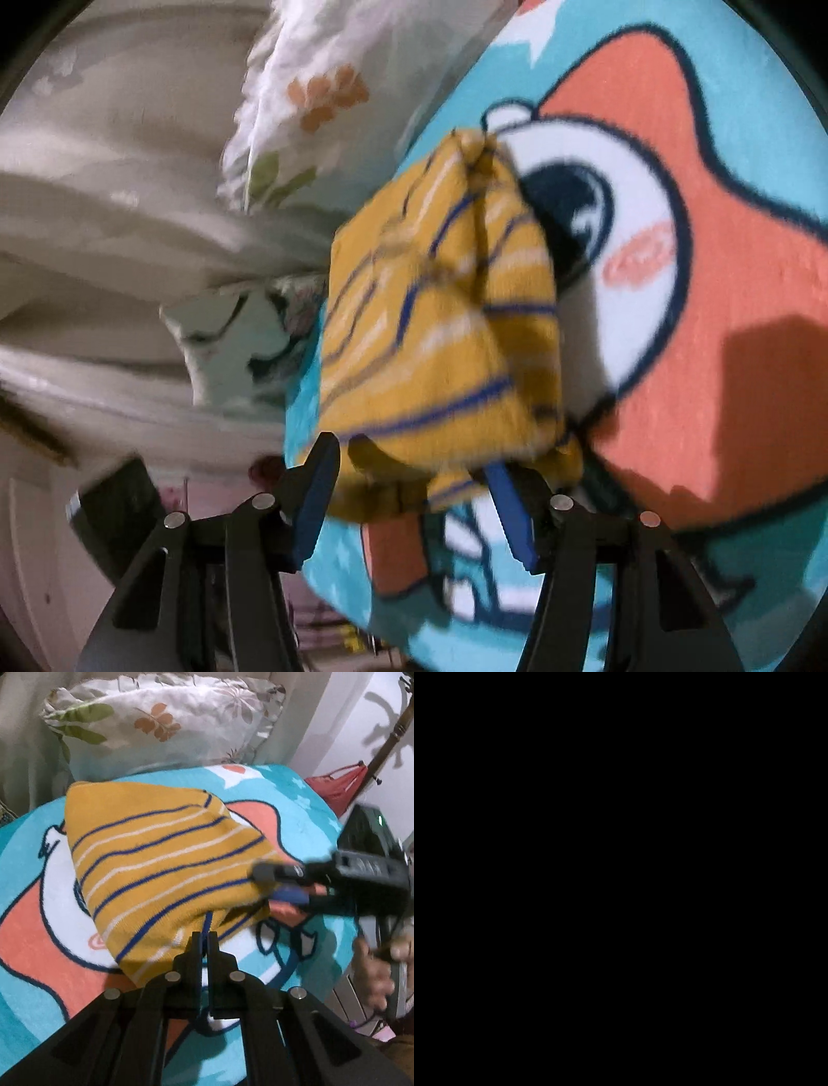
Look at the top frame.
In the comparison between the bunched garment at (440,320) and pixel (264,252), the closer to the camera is the bunched garment at (440,320).
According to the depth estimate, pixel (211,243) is 39.6 cm from the camera.
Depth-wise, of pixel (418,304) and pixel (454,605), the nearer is pixel (418,304).
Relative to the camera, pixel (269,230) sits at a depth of 40.8 cm.
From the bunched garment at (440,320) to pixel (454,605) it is 18.2 cm.
